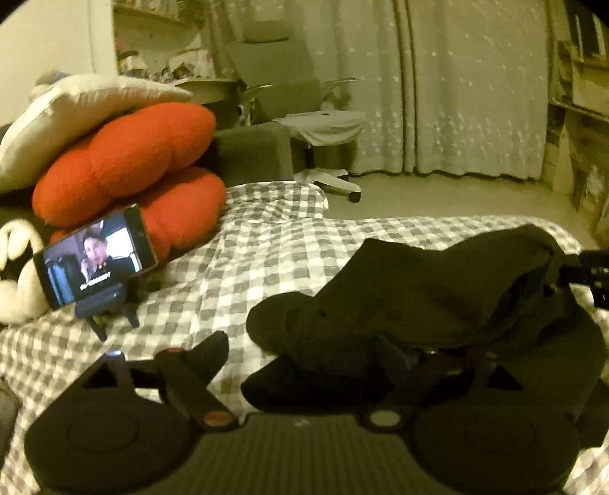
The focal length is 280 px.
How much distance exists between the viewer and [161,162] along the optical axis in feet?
1.166

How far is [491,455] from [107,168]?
0.428 metres

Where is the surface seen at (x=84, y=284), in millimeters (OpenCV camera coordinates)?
(-255, 18, 266)

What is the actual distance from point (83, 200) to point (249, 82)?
4.223 ft

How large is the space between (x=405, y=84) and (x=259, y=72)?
0.886 metres

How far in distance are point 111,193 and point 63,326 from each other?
20.2cm

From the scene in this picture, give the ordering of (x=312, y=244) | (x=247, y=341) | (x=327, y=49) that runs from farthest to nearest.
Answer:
(x=327, y=49), (x=312, y=244), (x=247, y=341)

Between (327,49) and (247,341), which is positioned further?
(327,49)

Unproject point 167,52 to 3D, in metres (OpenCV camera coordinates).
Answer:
(-0.852, -1.388, 1.282)

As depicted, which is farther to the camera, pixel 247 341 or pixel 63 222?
pixel 63 222

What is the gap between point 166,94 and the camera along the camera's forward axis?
0.448 metres

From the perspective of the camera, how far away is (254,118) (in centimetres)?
136.5

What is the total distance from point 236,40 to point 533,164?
223.2 cm

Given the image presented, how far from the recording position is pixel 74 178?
28.2 cm

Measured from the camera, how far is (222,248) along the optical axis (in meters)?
0.408

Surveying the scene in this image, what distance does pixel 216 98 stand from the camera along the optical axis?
1.241 meters

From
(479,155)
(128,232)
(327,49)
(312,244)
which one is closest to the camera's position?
(128,232)

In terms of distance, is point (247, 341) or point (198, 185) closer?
point (247, 341)

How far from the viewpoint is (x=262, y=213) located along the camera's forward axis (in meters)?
0.525

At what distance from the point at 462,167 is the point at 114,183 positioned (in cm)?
199.7

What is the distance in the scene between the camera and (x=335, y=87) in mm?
1489

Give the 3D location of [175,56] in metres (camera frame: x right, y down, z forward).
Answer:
(-0.817, -1.390, 1.342)

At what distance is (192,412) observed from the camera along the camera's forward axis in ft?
0.213
